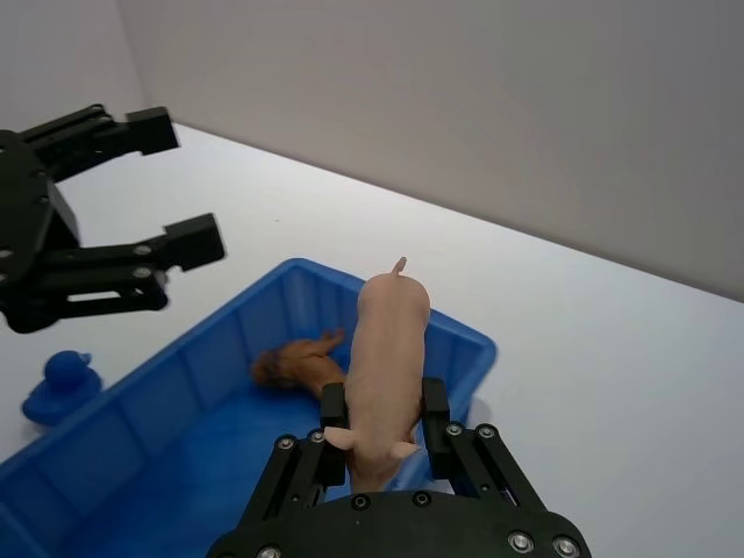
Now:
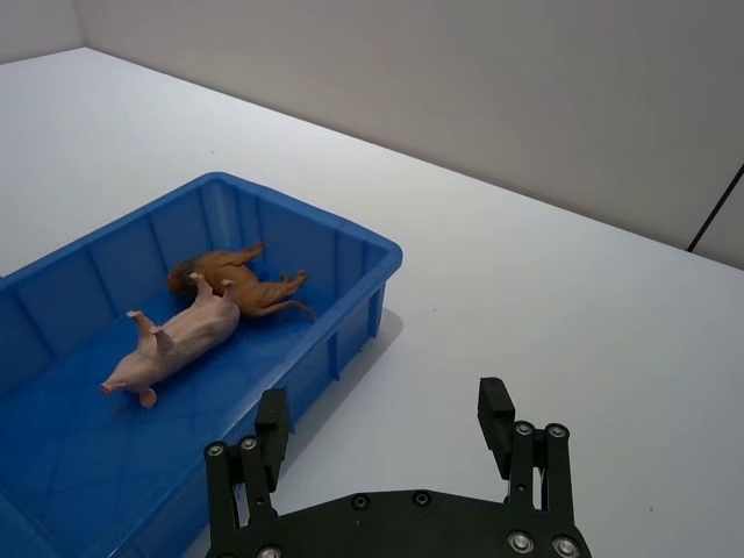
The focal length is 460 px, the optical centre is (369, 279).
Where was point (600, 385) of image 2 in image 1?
[716, 486]
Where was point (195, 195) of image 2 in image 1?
[277, 284]
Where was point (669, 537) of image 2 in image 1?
out of view
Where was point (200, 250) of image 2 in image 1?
[281, 338]
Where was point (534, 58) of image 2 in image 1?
[608, 125]
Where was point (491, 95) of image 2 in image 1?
[560, 160]
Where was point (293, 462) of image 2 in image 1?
out of view
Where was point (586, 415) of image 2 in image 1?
[707, 525]
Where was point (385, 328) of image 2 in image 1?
[474, 415]
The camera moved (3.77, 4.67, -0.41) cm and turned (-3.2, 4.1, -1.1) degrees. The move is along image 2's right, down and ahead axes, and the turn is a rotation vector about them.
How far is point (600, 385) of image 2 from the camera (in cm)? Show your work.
In image 1: (716, 486)
Lens distortion: small
Corrected for the turn = (716, 486) rotated by (3.2, -4.1, 1.1) degrees = (656, 453)
Disparity in y = 453 - 385 = 68 px
Pixels from centre = 453 - 279 = 174 px
Depth = (focal length * move down - pixels from centre * move ahead) / disparity = (460 * 4.67 - 174 * (-0.41)) / 68 = (2148.2 - (-71.34)) / 68 = 2219.54 / 68 = 32.6 cm
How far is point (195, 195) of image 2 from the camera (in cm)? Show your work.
In image 1: (277, 284)
Lens distortion: small
Corrected for the turn = (277, 284) rotated by (3.2, -4.1, 1.1) degrees = (242, 256)
Disparity in y = 256 - 195 = 61 px
Pixels from centre = 256 - 279 = -23 px
Depth = (focal length * move down - pixels from centre * move ahead) / disparity = (460 * 4.67 - (-23) * (-0.41)) / 61 = (2148.2 - 9.43) / 61 = 2138.77 / 61 = 35.1 cm
